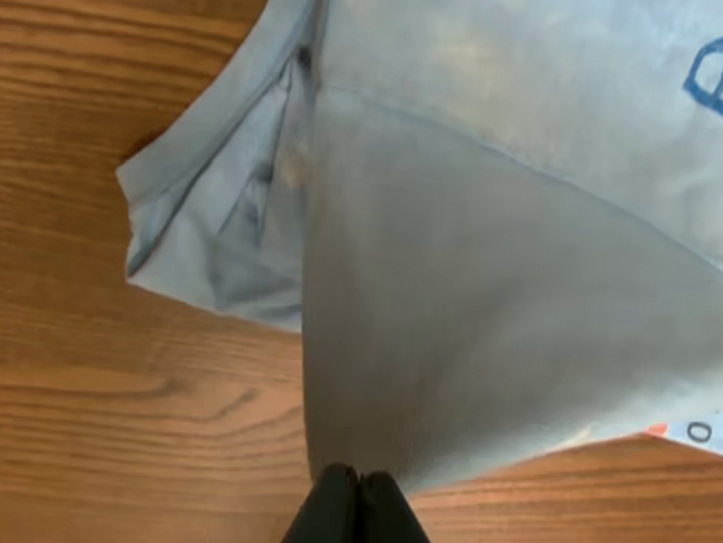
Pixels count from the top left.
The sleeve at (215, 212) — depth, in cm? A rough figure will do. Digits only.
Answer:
25
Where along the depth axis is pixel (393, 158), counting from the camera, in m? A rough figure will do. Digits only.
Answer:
0.24
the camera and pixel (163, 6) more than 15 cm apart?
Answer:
Yes.
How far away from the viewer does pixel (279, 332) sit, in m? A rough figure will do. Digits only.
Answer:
0.28
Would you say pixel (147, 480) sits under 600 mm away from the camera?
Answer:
Yes.
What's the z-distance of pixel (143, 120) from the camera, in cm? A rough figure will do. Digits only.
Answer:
24
